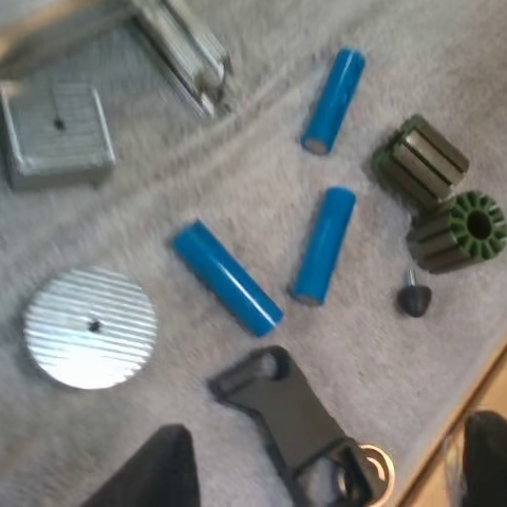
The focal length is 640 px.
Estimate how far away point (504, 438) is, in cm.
9.6
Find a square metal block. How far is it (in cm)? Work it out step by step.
Pixel: (57, 136)
Edges: (53, 85), (62, 184)
Span in pixels = √((62 - 53)² + (184 - 85)²) = 99 px
Actual span ≈ 4.2 cm
Depth = focal length · actual span / span in pixels = 640 · 4.2 / 99 = 27.2 cm
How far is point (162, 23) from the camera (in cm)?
31.2
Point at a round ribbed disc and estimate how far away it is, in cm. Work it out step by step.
Pixel: (90, 332)
Edges: (90, 268), (90, 389)
Span in pixels = 389 - 268 = 121 px
Actual span ≈ 4.9 cm
Depth = focal length · actual span / span in pixels = 640 · 4.9 / 121 = 25.9 cm
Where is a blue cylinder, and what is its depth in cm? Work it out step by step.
Pixel: (195, 245)
Edges: (181, 230), (272, 327)
Span in pixels = √((272 - 181)² + (327 - 230)²) = 133 px
Actual span ≈ 6.3 cm
Depth = focal length · actual span / span in pixels = 640 · 6.3 / 133 = 30.3 cm
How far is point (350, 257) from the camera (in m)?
0.356
